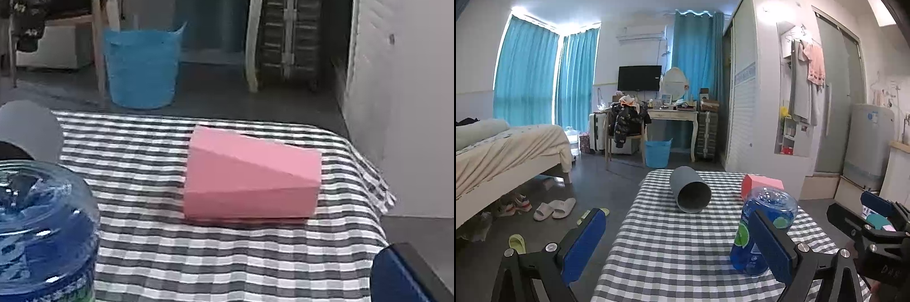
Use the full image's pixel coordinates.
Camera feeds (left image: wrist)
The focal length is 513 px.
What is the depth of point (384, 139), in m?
1.261
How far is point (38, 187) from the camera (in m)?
0.198
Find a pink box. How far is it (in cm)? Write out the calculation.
Location: (249, 176)
Endpoints: (185, 173), (319, 190)
Apparent size = sqrt((319 - 185)^2 + (190 - 173)^2) = 135 px
True size ≈ 9.6 cm
Depth = focal length * true size / apparent size = 513 * 9.6 / 135 = 36.5 cm
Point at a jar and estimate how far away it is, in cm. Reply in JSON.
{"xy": [25, 296], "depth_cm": 16.8}
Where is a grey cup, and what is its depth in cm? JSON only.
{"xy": [20, 136], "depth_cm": 36.4}
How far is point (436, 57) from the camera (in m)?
1.151
